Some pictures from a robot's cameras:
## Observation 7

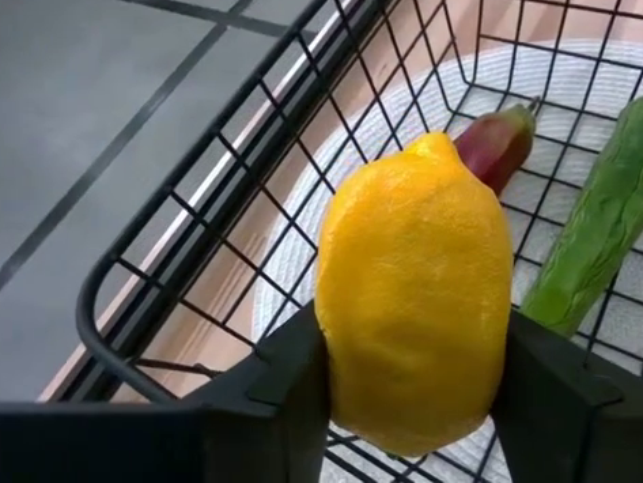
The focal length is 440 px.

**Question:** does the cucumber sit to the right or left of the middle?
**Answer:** right

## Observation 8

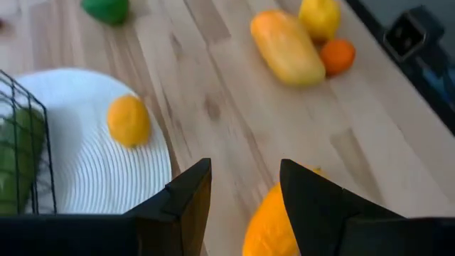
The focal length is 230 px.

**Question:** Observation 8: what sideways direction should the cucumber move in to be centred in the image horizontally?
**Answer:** right

